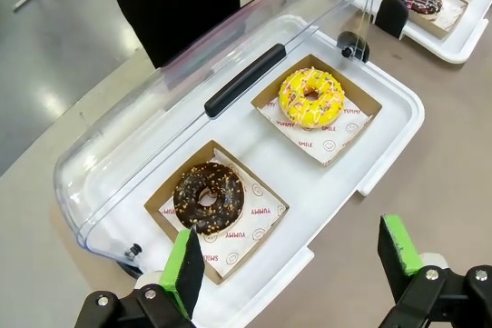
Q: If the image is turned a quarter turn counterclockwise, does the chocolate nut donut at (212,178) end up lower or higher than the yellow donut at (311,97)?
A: lower
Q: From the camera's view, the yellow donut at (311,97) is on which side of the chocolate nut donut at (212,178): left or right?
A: right
